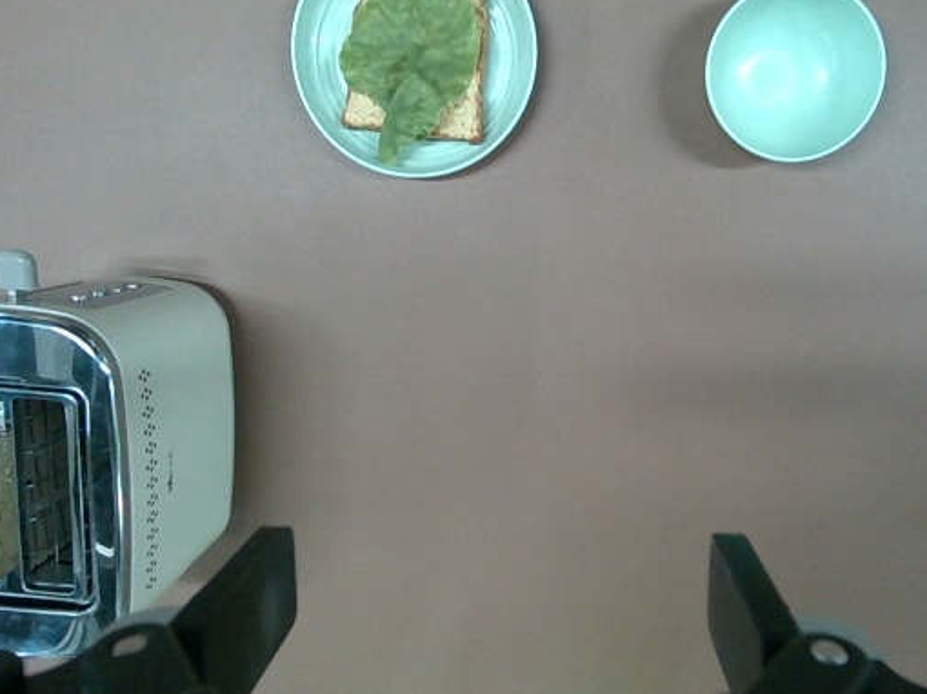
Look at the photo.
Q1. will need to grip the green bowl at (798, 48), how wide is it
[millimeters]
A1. approximately 136mm

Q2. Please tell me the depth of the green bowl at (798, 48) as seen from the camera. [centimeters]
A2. approximately 56.3cm

